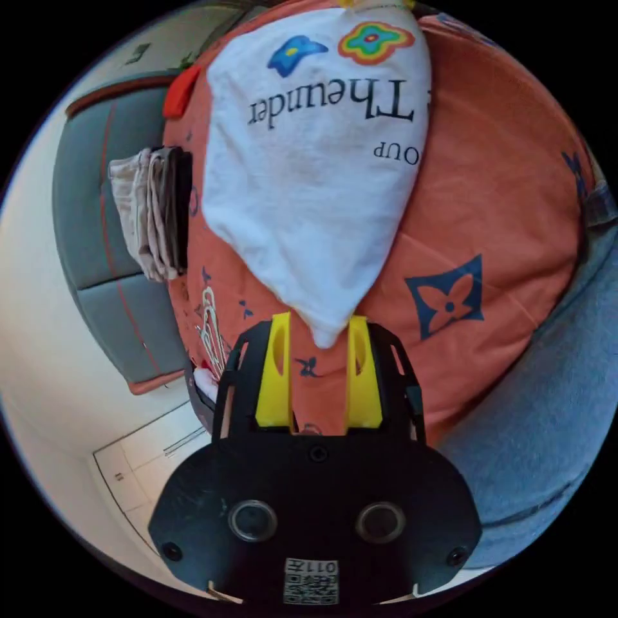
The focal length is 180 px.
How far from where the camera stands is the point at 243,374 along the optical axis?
0.259 feet

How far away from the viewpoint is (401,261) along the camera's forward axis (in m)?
0.123

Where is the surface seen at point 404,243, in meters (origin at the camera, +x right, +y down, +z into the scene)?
(0.066, -0.052, 0.116)

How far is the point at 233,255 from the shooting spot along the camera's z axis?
0.263m

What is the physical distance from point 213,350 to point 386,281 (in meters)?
0.569

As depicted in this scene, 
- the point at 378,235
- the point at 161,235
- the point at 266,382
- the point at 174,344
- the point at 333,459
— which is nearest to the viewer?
the point at 333,459

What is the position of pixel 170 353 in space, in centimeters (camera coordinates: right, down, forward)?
(-110.2, 30.1, 110.9)

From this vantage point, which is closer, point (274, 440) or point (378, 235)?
point (274, 440)

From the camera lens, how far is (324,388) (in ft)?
0.774

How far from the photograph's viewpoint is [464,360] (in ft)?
0.374

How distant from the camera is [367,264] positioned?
0.423 ft

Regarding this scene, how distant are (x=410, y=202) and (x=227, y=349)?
465 mm

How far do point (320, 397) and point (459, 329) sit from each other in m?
0.205

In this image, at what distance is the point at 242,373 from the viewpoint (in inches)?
3.12

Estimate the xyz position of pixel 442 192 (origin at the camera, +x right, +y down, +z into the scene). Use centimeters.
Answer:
(8.5, -8.0, 8.4)

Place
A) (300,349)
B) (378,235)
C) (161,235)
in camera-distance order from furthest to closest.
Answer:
(161,235) > (300,349) > (378,235)

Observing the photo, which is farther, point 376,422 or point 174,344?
point 174,344

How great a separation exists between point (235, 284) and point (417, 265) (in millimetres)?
270

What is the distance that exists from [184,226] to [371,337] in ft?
1.690

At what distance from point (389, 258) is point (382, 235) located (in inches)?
0.81

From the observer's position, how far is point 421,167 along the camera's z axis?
3.38 inches

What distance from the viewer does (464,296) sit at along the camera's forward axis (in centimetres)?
10.0
